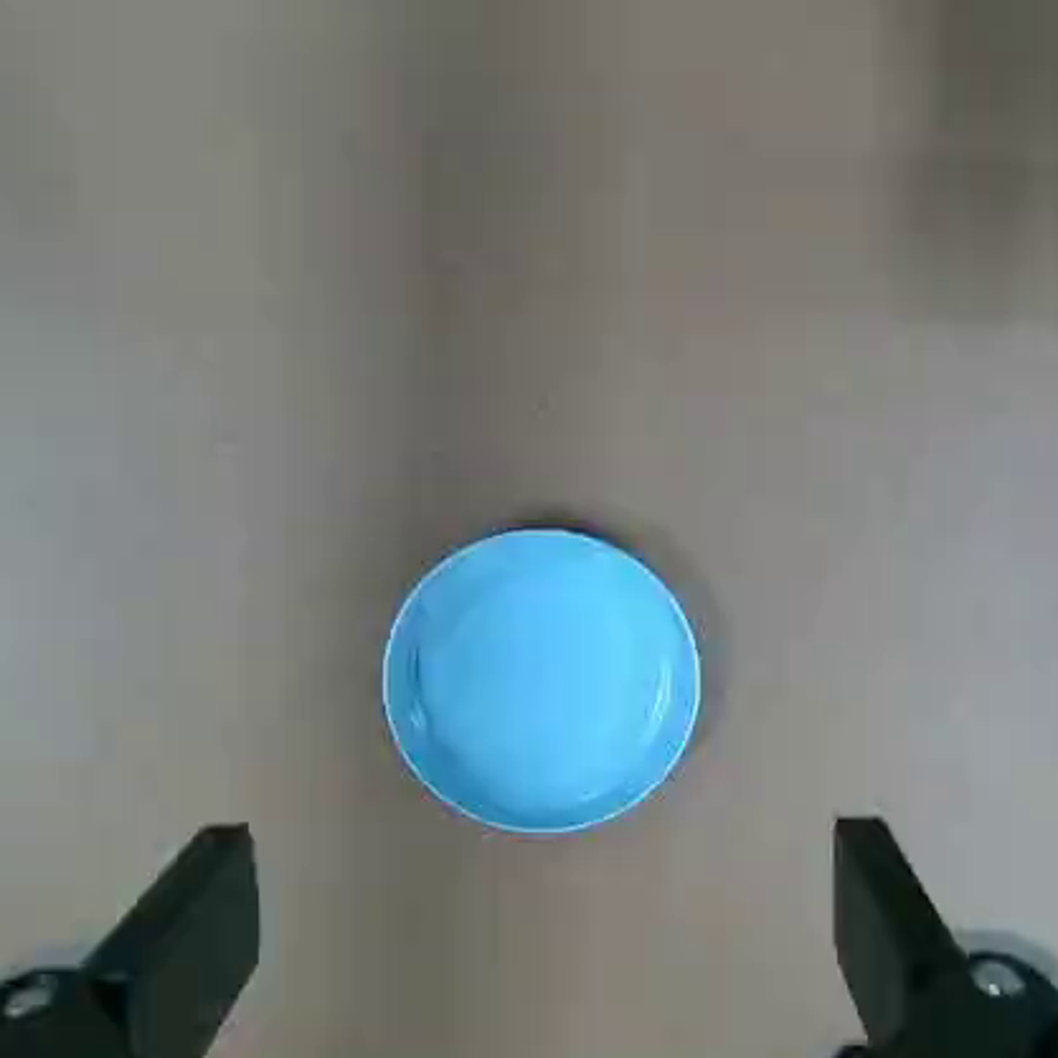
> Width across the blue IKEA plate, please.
199 mm
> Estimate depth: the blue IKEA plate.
632 mm
